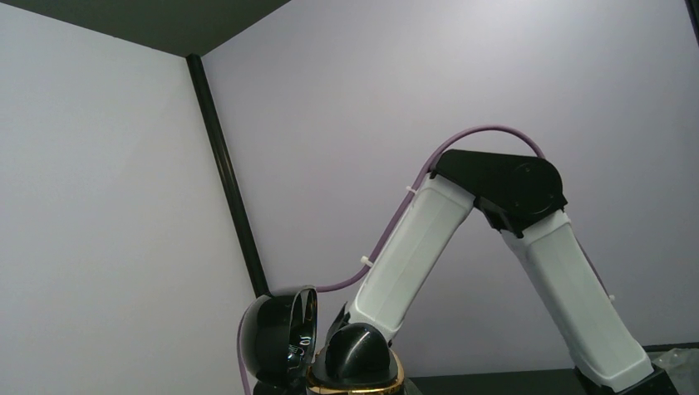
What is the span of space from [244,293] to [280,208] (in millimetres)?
243

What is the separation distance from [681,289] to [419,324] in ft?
1.58

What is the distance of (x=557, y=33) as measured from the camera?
2.135 ft

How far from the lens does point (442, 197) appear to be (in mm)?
359

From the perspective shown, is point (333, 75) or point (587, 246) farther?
point (333, 75)

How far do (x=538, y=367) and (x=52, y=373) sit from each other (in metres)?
0.86

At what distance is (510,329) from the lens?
0.73m

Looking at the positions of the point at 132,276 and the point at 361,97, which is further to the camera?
the point at 361,97

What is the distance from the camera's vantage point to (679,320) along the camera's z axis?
61.5 centimetres

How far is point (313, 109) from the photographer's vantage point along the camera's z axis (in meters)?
0.89

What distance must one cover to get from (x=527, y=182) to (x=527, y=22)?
484 millimetres

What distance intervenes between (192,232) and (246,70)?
0.45 metres

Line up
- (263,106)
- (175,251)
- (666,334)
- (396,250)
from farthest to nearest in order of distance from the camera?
(263,106) → (175,251) → (666,334) → (396,250)

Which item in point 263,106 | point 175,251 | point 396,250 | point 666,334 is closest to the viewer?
point 396,250

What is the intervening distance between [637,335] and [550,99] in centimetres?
46.1

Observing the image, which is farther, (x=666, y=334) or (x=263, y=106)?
(x=263, y=106)

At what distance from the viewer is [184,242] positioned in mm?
836

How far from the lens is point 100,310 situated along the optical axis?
25.13 inches

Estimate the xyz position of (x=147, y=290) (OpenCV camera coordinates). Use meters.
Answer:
(-0.406, 0.188, 0.724)

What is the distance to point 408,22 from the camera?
30.23 inches

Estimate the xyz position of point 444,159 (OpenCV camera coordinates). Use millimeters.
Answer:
(91, -36, 348)

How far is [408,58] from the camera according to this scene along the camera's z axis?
0.78 m

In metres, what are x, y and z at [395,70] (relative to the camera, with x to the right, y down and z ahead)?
(0.100, -0.277, 0.790)
